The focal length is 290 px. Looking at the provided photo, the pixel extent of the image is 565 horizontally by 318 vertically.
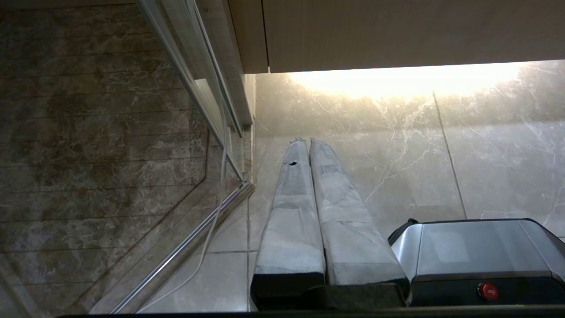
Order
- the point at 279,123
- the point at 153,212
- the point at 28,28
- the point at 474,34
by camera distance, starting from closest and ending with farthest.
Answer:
1. the point at 474,34
2. the point at 153,212
3. the point at 279,123
4. the point at 28,28

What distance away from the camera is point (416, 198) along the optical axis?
0.78 meters

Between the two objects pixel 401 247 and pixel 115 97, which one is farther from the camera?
pixel 115 97

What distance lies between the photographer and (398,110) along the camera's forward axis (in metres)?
0.88

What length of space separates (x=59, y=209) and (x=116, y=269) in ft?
0.79

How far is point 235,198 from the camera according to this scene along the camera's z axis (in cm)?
75.9

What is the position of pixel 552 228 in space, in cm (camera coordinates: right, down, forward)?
(72.8, 15.8, 73.7)

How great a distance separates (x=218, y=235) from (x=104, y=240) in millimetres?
287

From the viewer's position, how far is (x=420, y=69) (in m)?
0.92

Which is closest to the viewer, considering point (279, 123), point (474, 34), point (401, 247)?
point (401, 247)

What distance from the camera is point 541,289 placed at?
0.48 m

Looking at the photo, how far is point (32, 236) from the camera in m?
0.76

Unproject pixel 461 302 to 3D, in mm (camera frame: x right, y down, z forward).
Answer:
(316, 227, 478)

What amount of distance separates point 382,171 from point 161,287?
659 millimetres

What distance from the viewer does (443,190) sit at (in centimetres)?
78.4

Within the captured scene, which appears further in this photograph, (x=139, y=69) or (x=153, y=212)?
(x=139, y=69)

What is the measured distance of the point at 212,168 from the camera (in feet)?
2.69

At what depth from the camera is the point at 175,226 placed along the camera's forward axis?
74.8 cm

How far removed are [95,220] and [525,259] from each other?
949 mm

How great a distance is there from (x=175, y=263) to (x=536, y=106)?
45.20 inches

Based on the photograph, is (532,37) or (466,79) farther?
(466,79)

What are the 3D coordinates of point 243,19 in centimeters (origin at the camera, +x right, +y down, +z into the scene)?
(-6.1, -28.4, 54.4)

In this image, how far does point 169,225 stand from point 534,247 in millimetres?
779
